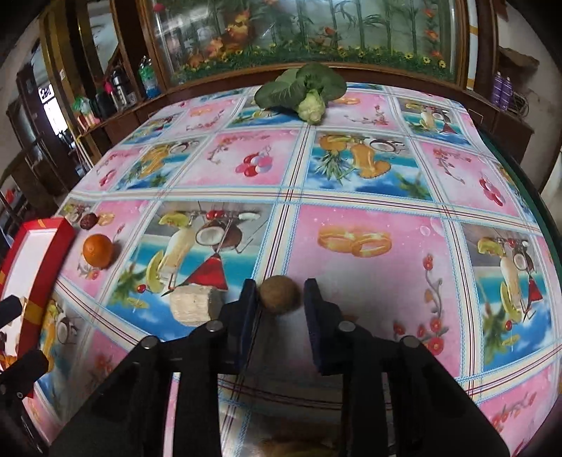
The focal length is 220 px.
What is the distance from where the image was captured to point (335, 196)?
17.9cm

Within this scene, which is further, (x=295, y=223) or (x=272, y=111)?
(x=272, y=111)

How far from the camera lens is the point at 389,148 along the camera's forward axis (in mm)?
224

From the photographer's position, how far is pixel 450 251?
12.9cm

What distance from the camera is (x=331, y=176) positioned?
197 millimetres

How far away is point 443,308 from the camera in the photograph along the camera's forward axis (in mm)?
104

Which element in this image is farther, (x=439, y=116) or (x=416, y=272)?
(x=439, y=116)

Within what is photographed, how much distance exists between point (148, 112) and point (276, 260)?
1513mm

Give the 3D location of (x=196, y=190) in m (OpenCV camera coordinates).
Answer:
(-0.085, -0.043, 0.211)

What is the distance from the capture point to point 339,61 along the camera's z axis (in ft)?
2.742

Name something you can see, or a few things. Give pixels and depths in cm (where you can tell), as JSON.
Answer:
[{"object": "red tray", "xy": [53, 253]}, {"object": "pale cut chunk", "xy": [193, 306], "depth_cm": 10.7}, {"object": "leafy green vegetable", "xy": [306, 91], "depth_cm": 25.9}, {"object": "dark red date", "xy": [88, 220]}, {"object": "small brown round fruit", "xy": [279, 294], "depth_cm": 11.2}]

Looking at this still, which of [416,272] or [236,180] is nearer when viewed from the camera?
[416,272]

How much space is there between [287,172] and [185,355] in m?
0.184

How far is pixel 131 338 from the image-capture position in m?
0.117

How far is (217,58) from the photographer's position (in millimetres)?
914

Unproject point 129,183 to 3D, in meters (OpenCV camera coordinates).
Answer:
(-0.221, -0.072, 0.258)

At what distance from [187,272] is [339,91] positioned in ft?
1.054

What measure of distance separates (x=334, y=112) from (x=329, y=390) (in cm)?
35.6
